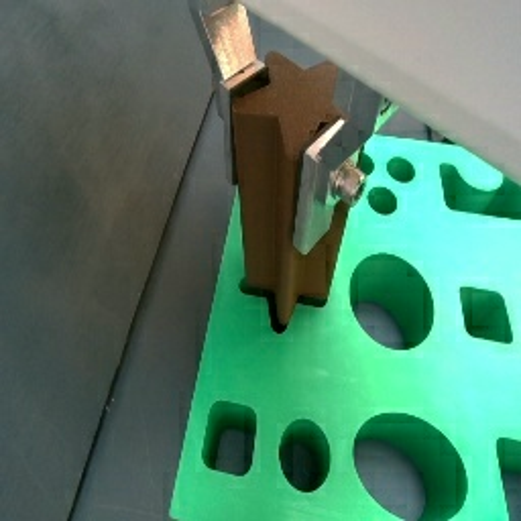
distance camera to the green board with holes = 0.19 meters
